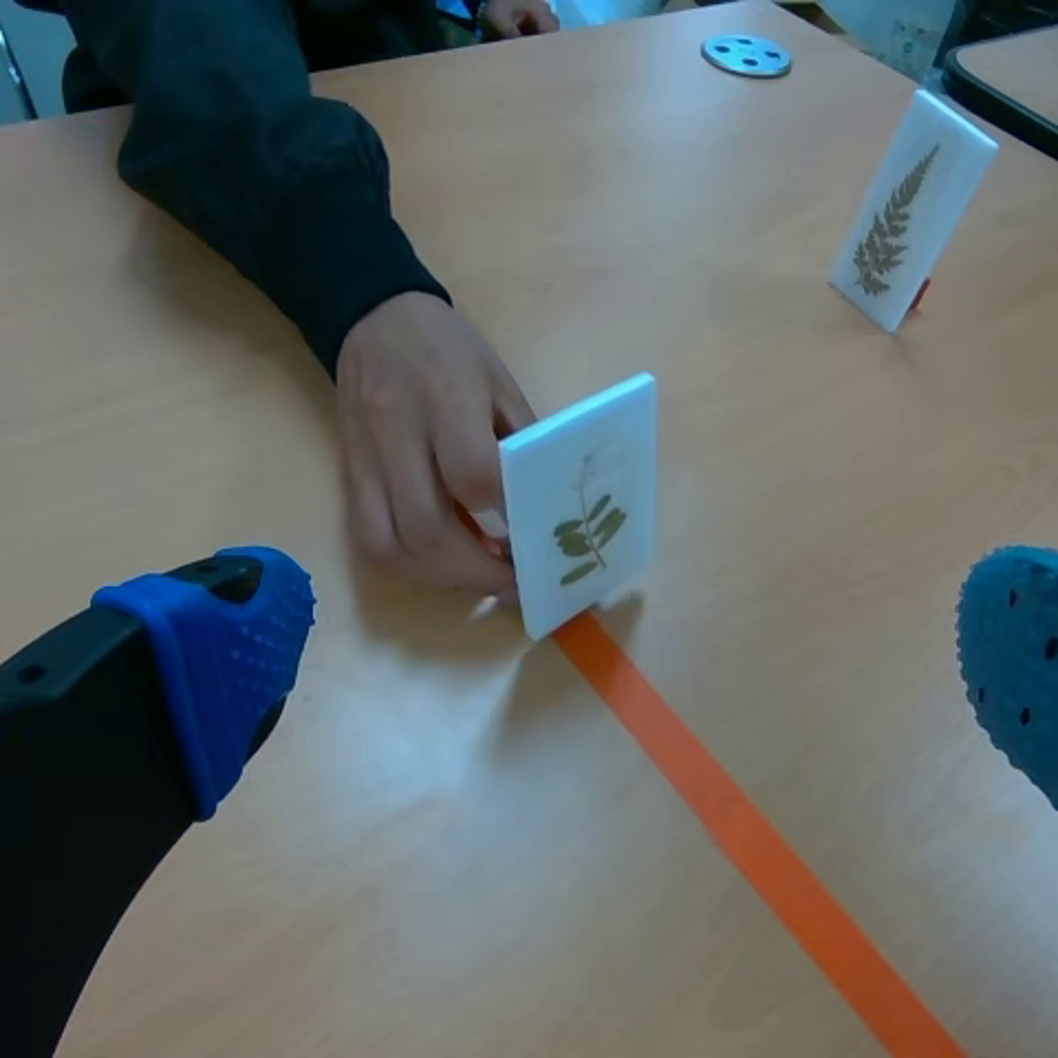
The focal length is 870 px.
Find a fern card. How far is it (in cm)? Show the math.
Position in the image: (909, 210)
Edges: (862, 309), (959, 114)
Apparent span = sqrt((959 - 862)^2 + (309 - 114)^2) = 218 px
Physical span ≈ 10.7 cm
Depth = focal length * physical span / apparent span = 870 * 10.7 / 218 = 42.7 cm
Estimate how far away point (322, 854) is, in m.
0.273
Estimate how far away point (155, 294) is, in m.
0.419
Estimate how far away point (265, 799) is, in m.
0.281
